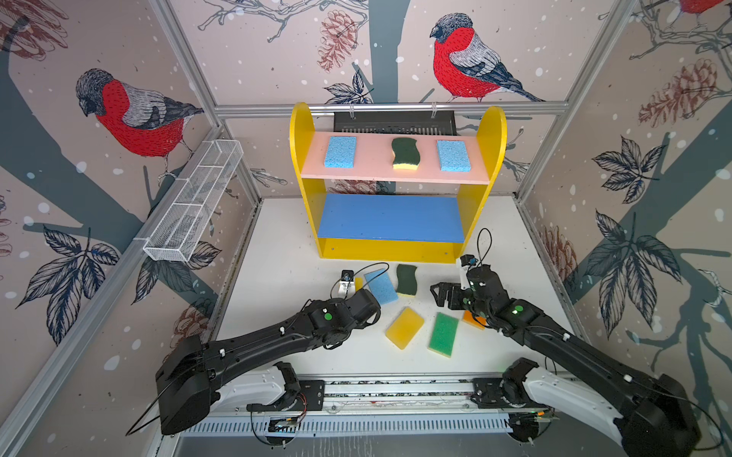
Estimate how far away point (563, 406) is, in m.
0.554
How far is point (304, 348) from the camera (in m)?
0.521
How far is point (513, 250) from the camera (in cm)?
105.6
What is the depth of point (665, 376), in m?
0.428
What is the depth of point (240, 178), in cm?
115.6
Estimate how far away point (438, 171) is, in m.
0.733
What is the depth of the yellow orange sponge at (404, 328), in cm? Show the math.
Real size ≈ 8.5 cm
Edge pixels: (392, 320), (415, 336)
Apparent size = √((415 - 392)² + (336 - 320)²) = 28 px
Focal length ≈ 280 px
Depth = focal length × real size / apparent size = 280 × 8.5 / 28 = 85.0 cm
